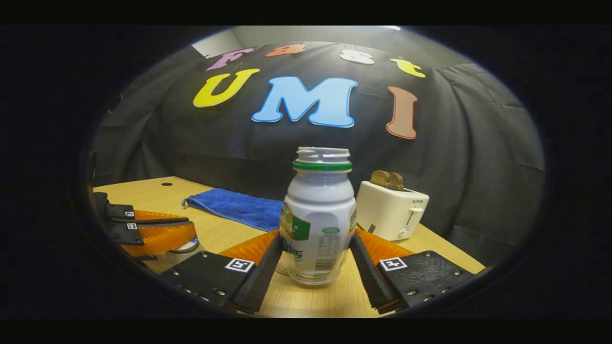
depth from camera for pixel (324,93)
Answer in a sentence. The depth of pixel (324,93) is 0.392 metres.
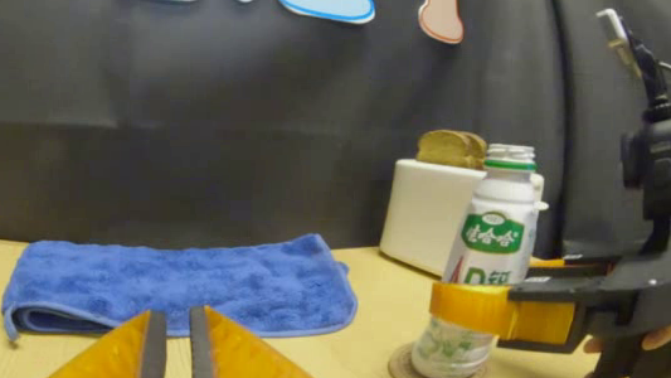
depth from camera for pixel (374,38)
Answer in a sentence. The depth of pixel (374,38) is 0.634 metres.
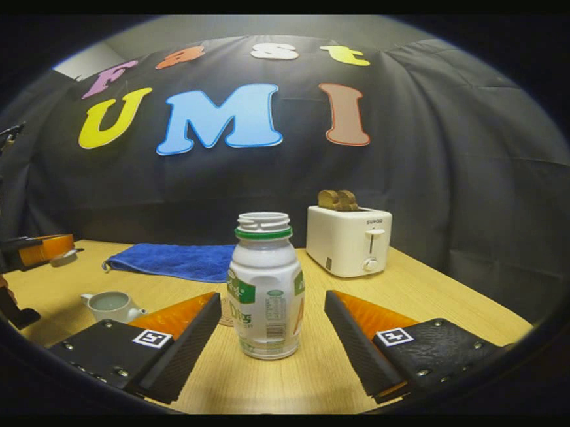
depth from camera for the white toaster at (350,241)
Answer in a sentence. The depth of the white toaster at (350,241) is 0.330 metres.
